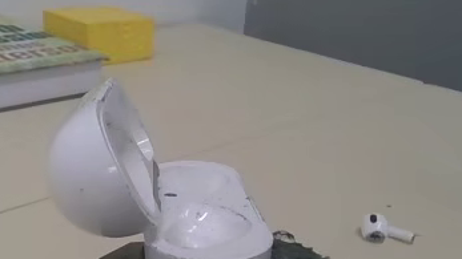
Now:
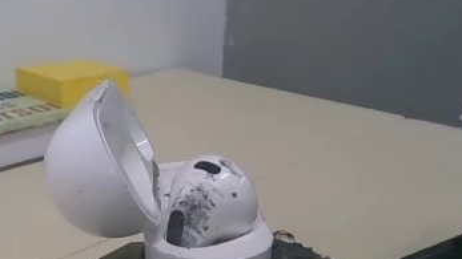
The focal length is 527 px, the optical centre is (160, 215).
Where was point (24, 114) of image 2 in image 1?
[53, 53]
